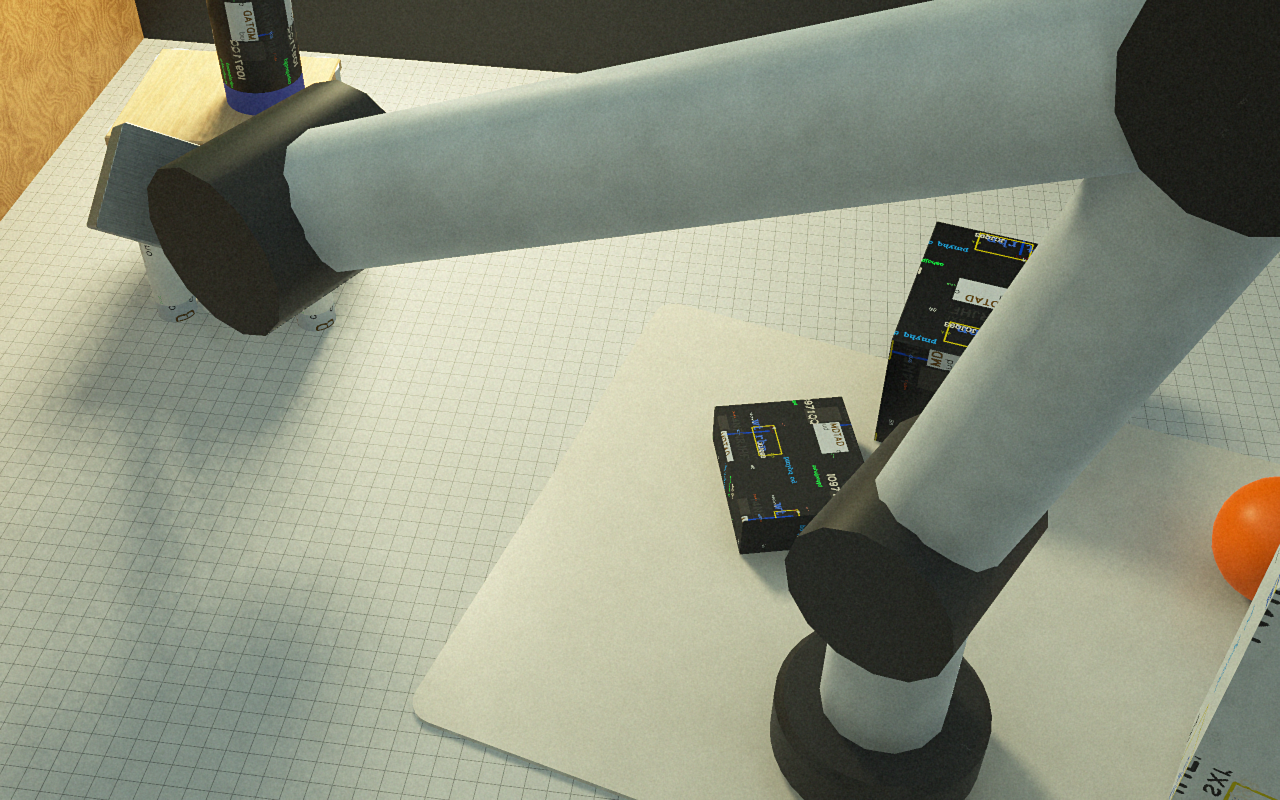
Estimate the distance between the camera and the point at x=281, y=87. (in cm) Digits only.
82.9
How far away from the viewer does the point at x=62, y=153 sit? (in cm) Digits only.
104.7
Let me know whether the box at x=782, y=466 is farther from the camera than 160 cm. Answer yes or no.
no
Check whether the distance from the camera to the point at x=304, y=44 is below 200 cm. Answer yes or no.
yes
From where this photo was taken, how far away is the point at x=1257, y=212? (in cm) Digits only.
37.0
checking depth order, the point at x=772, y=322 or the point at x=493, y=59 nearer the camera?
point at x=772, y=322
